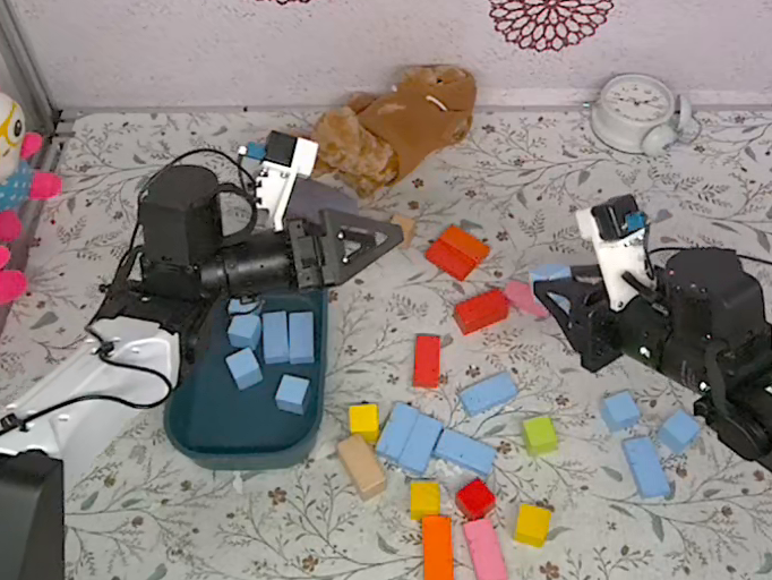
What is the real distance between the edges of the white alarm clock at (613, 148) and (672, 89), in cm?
12.3
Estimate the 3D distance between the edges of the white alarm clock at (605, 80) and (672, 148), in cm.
14.0
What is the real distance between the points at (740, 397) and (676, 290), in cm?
8.7
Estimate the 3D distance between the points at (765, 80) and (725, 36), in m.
0.12
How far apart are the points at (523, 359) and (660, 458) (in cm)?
18.2
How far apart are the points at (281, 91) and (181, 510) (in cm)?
61.5
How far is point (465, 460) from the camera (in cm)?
89.9
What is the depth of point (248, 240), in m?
0.74
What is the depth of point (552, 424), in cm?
92.2
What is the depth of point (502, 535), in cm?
85.5
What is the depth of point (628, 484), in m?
0.89
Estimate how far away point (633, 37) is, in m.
1.20
